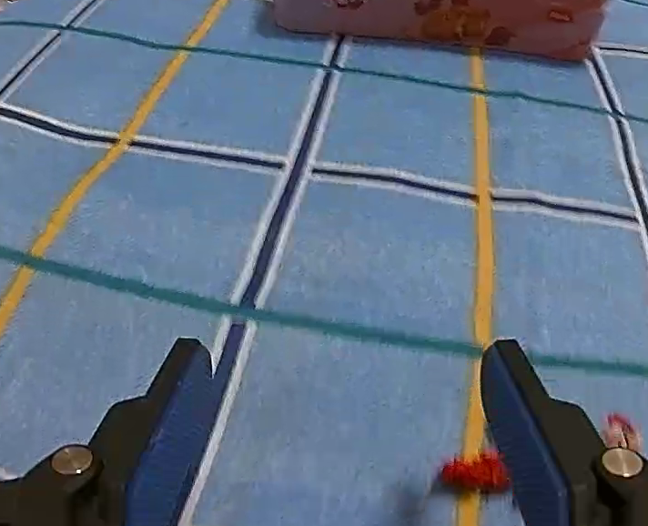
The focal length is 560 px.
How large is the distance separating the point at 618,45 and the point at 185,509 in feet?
1.18

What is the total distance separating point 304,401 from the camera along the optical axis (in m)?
0.17

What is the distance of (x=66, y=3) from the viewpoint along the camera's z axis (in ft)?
0.99

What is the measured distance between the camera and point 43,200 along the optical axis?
20.4 cm

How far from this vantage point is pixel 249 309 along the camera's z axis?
18.3 cm

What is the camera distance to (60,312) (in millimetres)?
174

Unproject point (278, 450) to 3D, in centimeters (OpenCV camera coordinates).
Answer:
(-1.3, 5.4, 15.5)

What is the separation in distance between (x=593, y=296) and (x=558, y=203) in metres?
0.05

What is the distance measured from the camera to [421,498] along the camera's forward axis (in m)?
0.15

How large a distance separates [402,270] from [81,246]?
0.385ft

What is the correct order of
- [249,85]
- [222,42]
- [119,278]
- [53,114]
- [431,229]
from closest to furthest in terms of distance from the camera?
[119,278] → [431,229] → [53,114] → [249,85] → [222,42]

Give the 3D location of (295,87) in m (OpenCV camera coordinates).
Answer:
(-0.014, -0.086, 0.267)

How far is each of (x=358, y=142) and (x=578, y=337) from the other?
125 millimetres

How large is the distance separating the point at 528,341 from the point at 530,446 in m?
0.10

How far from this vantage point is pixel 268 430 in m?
0.16

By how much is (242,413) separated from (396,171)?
0.12 metres

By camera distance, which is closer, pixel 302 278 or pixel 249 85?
pixel 302 278

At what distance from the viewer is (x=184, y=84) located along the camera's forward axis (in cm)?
26.2

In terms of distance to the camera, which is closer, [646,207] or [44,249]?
[44,249]

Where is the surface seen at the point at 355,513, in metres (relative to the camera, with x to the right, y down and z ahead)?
(0.008, 0.070, 0.144)

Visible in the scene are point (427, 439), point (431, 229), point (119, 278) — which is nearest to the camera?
point (427, 439)

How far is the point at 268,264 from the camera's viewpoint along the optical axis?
7.74 inches

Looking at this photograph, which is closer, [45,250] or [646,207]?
[45,250]
